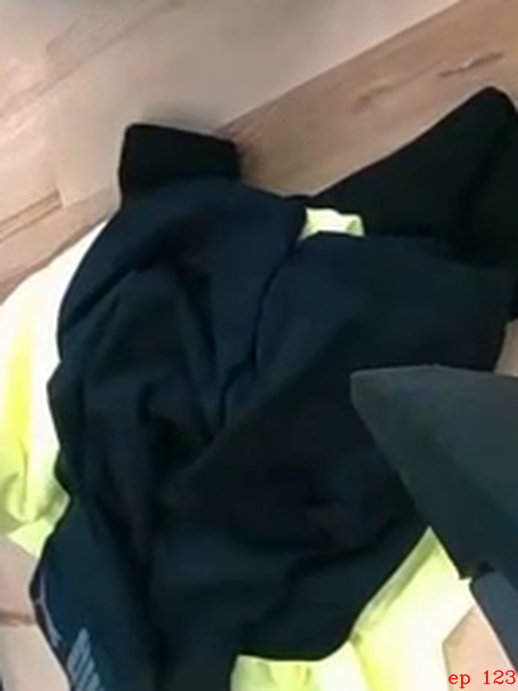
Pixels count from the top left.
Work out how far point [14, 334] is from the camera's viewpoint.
Around 427 mm
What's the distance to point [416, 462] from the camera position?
Around 87 mm
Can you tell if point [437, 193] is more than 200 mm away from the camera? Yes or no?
Yes
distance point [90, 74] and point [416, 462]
Around 399 mm
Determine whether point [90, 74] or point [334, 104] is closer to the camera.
Point [334, 104]
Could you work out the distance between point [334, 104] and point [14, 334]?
Around 191 mm
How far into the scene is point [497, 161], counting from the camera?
Around 307 mm
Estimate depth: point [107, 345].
Around 350 mm
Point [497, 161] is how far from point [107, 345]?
Around 165 mm
